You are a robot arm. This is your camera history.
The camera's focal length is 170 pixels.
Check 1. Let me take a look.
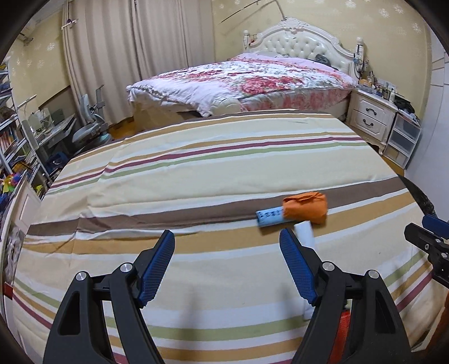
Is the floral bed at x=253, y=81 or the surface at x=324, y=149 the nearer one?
the surface at x=324, y=149

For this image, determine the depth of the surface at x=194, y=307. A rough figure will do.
roughly 0.12 meters

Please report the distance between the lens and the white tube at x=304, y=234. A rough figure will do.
roughly 0.15 meters

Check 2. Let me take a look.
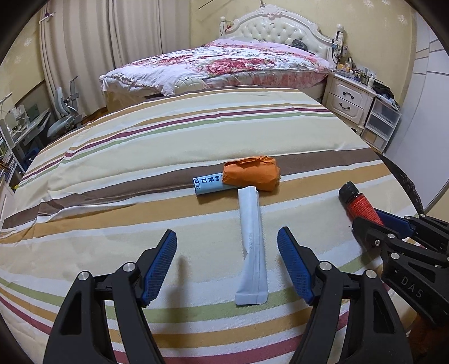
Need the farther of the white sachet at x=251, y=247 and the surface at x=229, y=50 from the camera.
the surface at x=229, y=50

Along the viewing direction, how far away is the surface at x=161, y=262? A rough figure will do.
roughly 0.09 meters

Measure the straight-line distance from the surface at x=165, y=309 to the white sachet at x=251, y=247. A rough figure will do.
roughly 0.08 meters

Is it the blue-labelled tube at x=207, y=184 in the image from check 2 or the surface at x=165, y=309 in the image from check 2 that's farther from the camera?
the blue-labelled tube at x=207, y=184 in the image from check 2

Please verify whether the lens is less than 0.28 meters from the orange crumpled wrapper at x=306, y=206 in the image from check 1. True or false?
true

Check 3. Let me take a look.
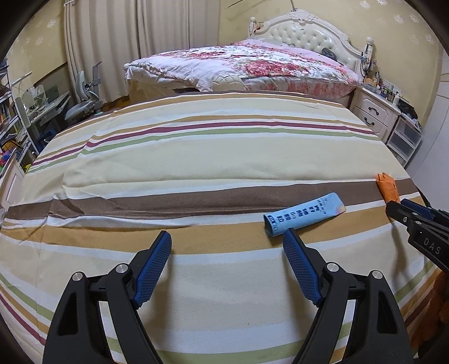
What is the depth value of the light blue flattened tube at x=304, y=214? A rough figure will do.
roughly 0.13 meters

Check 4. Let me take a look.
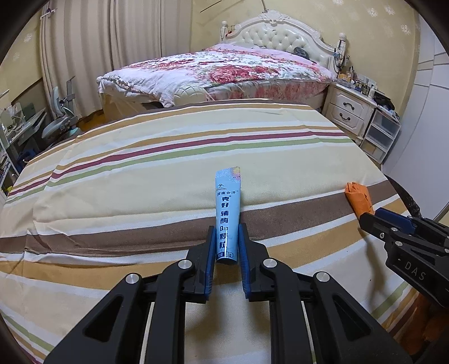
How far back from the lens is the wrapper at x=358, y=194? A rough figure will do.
roughly 0.15 meters

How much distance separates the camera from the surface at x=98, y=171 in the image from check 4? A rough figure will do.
roughly 0.19 meters

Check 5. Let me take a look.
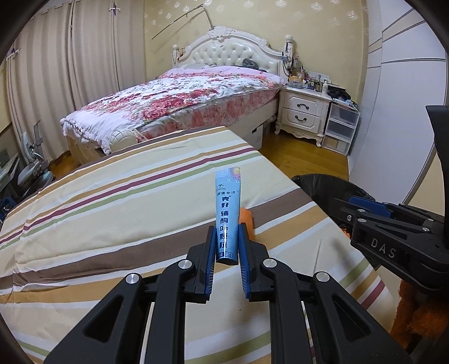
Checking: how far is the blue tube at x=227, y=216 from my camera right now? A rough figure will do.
roughly 0.12 meters

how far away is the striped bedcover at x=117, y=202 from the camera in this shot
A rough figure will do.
roughly 0.23 meters

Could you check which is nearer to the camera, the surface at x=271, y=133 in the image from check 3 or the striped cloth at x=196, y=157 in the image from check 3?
the striped cloth at x=196, y=157 in the image from check 3

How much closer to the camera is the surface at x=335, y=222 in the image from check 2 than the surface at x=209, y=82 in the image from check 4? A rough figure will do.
0.37 meters

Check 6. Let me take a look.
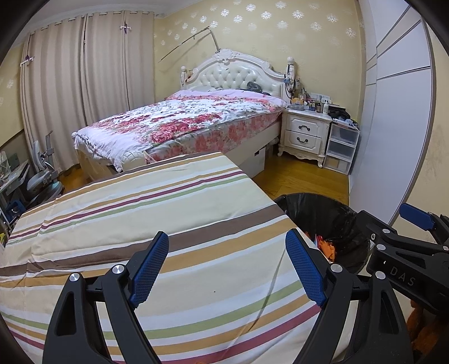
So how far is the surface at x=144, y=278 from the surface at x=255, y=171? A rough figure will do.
roughly 1.52 meters

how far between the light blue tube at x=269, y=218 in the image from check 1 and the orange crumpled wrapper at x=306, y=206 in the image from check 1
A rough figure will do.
roughly 0.04 meters

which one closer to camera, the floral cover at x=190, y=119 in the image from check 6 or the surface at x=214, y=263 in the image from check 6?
the surface at x=214, y=263 in the image from check 6

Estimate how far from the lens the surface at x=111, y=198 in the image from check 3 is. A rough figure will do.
roughly 0.15 meters

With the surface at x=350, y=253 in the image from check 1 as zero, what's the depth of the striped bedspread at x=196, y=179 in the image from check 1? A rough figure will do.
roughly 0.10 meters

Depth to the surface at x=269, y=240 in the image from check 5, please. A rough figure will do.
roughly 0.18 meters

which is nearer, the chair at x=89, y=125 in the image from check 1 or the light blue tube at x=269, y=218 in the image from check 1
the light blue tube

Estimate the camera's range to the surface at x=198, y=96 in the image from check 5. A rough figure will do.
roughly 0.76 meters

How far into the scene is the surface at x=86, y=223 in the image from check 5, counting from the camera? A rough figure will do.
roughly 0.19 meters

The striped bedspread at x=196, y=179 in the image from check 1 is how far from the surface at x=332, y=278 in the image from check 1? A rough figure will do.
roughly 0.20 meters

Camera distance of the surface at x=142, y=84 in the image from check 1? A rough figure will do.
roughly 1.18 meters

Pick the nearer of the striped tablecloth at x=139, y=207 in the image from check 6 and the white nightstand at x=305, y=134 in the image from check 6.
the striped tablecloth

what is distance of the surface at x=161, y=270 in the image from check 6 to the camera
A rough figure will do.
roughly 0.20 meters

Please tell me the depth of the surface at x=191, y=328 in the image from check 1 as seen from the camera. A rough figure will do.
roughly 0.10 meters

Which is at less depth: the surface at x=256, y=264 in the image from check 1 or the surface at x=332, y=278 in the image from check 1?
the surface at x=332, y=278 in the image from check 1

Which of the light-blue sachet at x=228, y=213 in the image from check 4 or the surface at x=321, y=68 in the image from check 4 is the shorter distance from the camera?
the light-blue sachet at x=228, y=213 in the image from check 4

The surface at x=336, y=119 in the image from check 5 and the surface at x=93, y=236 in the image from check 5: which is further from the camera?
the surface at x=336, y=119 in the image from check 5

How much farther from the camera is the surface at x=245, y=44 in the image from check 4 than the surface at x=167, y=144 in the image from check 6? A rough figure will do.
1.12 meters

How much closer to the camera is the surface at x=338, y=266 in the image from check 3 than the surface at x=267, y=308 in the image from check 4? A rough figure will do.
0.03 meters

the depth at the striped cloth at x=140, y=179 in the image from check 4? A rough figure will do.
roughly 0.18 meters

